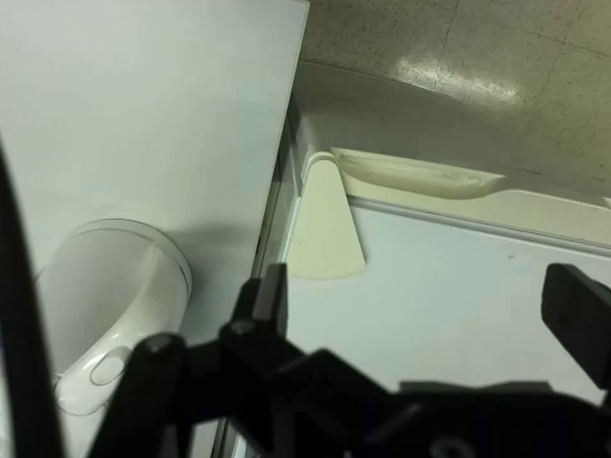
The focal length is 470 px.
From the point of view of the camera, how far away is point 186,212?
1.748 ft

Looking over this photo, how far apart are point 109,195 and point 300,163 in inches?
8.66

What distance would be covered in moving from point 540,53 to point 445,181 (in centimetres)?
105.2

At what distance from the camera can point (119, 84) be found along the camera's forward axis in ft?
1.519

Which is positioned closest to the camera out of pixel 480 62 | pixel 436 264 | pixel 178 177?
pixel 436 264

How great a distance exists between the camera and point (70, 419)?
403mm

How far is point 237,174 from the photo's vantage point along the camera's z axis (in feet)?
1.703

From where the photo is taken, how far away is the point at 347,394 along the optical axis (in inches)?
3.39

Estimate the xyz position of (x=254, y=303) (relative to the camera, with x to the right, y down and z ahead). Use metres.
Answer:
(-0.014, 0.021, 0.133)

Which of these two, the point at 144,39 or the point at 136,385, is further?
the point at 144,39

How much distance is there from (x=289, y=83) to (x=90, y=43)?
7.40 inches

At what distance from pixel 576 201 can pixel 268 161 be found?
31.0cm

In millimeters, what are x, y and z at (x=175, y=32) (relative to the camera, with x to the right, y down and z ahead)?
(-120, -184, 444)

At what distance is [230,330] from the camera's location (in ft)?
0.377

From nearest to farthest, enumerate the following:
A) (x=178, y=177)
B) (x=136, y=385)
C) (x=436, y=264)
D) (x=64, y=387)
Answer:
1. (x=136, y=385)
2. (x=64, y=387)
3. (x=436, y=264)
4. (x=178, y=177)

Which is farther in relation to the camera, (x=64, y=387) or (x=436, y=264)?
(x=436, y=264)

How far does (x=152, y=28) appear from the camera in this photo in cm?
44.1

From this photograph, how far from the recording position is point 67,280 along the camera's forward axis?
1.535 ft

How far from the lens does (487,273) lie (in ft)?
1.488

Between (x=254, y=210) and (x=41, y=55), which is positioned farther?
(x=254, y=210)

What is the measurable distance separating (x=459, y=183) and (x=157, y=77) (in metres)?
0.306

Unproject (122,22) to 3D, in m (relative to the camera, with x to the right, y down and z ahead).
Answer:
(-0.167, -0.189, 0.437)

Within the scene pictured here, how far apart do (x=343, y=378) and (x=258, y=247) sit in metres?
0.509
